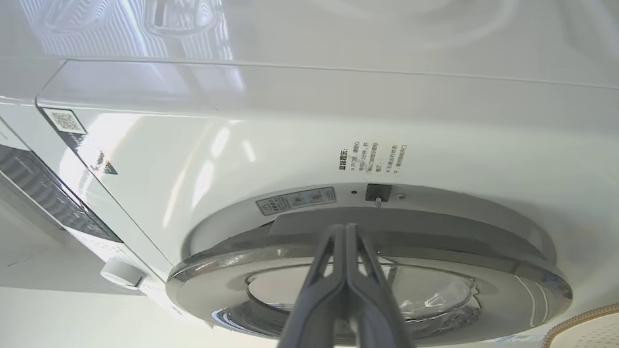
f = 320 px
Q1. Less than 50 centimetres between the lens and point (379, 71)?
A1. yes

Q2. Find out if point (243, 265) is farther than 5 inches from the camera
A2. yes

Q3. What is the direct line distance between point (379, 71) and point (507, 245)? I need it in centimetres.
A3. roughly 14.7 centimetres

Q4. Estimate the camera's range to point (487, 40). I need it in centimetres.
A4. roughly 22.8 centimetres

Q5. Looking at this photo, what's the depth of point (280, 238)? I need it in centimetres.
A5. roughly 21.4 centimetres

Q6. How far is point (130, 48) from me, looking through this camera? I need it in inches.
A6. roughly 9.3 inches

